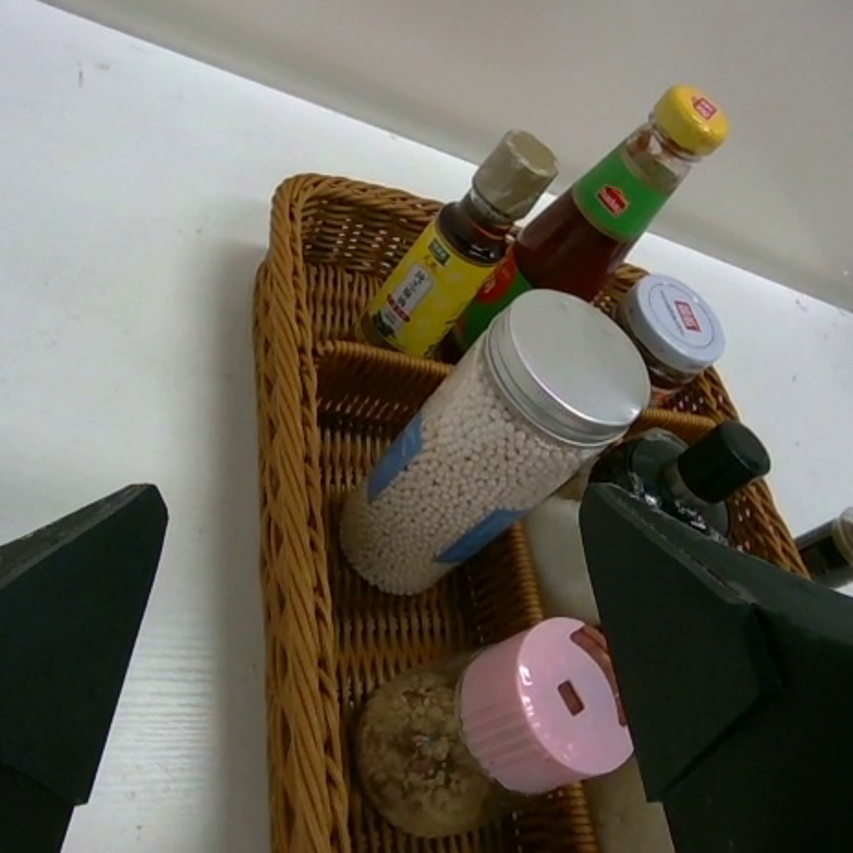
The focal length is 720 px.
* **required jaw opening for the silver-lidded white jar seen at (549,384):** 2 inches
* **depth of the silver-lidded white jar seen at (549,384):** 9 inches
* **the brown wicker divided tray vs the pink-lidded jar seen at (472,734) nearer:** the pink-lidded jar
